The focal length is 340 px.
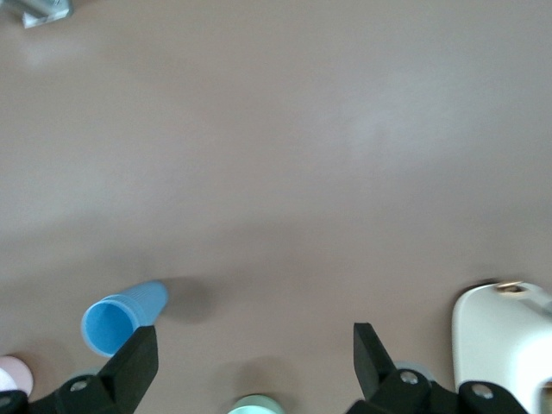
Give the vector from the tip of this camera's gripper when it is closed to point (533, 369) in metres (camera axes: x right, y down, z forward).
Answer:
(0.301, 0.123, 0.212)

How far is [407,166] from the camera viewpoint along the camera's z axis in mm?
519

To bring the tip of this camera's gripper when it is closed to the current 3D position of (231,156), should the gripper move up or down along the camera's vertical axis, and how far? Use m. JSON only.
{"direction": "up", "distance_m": 0.145}

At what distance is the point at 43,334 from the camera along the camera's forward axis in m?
0.622

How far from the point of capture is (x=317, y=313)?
0.562m

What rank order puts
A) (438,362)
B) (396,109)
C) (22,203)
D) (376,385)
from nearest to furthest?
(376,385), (396,109), (438,362), (22,203)

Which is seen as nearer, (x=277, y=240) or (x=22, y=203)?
(x=277, y=240)

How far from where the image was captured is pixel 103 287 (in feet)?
1.960

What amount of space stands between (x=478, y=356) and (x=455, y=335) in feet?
0.209

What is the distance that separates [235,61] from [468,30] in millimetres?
352

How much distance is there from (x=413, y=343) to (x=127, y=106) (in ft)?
2.034

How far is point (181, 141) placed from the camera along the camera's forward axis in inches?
21.78

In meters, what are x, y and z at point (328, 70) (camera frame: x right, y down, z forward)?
(0.077, -0.214, 0.515)

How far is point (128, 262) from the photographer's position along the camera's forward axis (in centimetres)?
58.7

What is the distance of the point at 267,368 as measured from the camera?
58.3 cm

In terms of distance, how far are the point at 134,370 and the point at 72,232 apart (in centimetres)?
56.2

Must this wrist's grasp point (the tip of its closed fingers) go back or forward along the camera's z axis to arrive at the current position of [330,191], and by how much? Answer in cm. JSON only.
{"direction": "forward", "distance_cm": 37.3}

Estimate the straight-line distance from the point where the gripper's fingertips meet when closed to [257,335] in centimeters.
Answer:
44.6

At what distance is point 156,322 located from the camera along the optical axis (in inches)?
23.41

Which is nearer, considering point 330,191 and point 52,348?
point 330,191

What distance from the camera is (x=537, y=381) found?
375mm

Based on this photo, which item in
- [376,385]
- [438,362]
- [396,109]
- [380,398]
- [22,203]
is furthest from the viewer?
[22,203]

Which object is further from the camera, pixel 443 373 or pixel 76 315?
pixel 76 315

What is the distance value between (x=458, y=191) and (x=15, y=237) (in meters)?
0.771

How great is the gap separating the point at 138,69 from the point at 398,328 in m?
0.607

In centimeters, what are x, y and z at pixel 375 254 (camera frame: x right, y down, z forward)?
(15.8, 7.5, 54.0)

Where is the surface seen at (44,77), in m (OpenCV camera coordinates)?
(-0.400, -0.224, 0.565)
